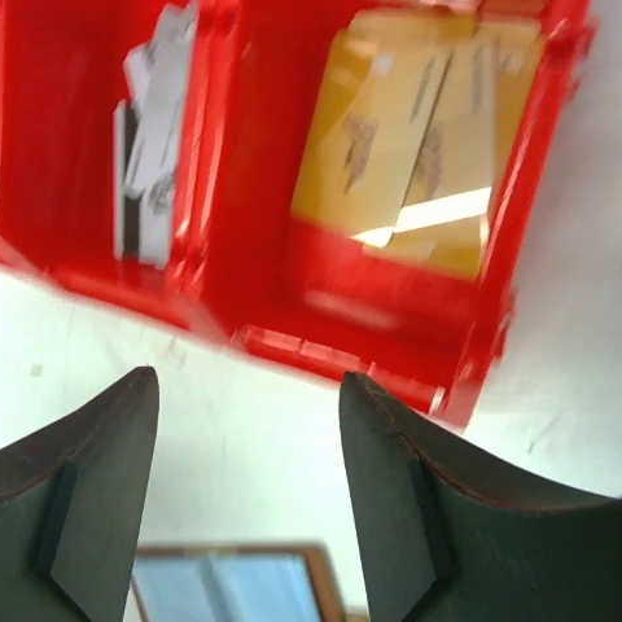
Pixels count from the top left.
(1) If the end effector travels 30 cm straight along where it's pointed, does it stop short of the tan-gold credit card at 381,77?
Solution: No.
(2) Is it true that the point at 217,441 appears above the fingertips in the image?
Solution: No.
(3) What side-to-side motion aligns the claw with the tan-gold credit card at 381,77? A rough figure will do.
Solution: 2 in to the right.
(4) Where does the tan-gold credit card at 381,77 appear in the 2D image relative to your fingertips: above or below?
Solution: Above.
